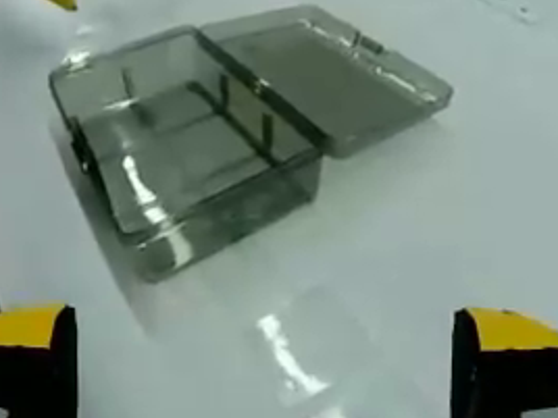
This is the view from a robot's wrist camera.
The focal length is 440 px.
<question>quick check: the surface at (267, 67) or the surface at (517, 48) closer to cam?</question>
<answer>surface at (267, 67)</answer>
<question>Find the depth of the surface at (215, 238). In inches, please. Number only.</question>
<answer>8.6</answer>
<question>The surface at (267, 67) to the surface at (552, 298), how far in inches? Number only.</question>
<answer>9.5</answer>
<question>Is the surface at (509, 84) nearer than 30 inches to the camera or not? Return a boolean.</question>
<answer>True</answer>
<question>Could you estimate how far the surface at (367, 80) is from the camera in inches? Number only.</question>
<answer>11.8</answer>
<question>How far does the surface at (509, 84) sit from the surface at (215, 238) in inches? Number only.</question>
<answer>11.4</answer>
